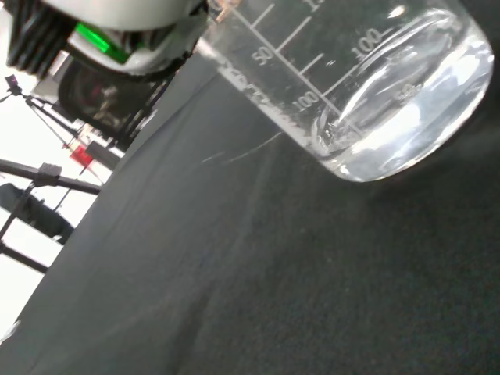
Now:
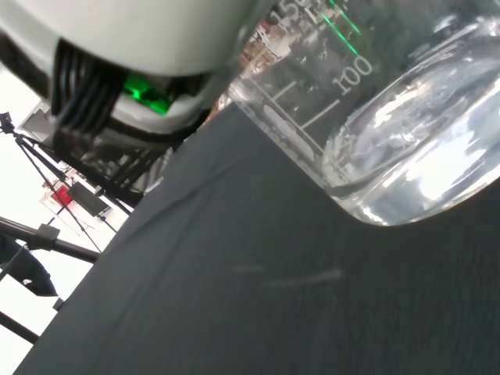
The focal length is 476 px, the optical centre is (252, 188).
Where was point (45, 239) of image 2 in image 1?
[48, 175]
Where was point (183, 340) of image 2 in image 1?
[159, 227]
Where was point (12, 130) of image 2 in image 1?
[20, 93]
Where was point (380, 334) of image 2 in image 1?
[302, 170]
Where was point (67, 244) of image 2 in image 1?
[71, 181]
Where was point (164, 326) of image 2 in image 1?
[145, 222]
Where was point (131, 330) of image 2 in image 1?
[121, 233]
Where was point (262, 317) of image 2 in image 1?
[218, 190]
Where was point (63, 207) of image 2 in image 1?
[85, 167]
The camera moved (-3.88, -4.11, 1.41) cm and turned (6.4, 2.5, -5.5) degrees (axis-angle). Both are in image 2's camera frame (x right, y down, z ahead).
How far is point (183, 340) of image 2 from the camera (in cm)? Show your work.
Match in image 1: (159, 227)
Lens distortion: small
Corrected for the turn = (159, 227) rotated by (-6.4, -2.5, 5.5) degrees = (130, 271)
Shift in y = 271 - 340 = -69 px
Pixels from centre = 271 - 188 = 83 px
Depth = (focal length * move down - pixels from centre * move ahead) / shift = (476 * (-4.11) - 83 * 1.41) / (-69) = (-1956.36 - 117.03) / (-69) = -2073.39 / (-69) = 30.0 cm
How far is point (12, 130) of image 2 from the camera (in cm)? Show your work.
Match in image 1: (20, 93)
Lens distortion: small
Corrected for the turn = (20, 93) rotated by (-6.4, -2.5, 5.5) degrees = (6, 123)
Shift in y = 123 - 130 = -7 px, too small to triangulate
Estimated depth ~ 294.3 cm
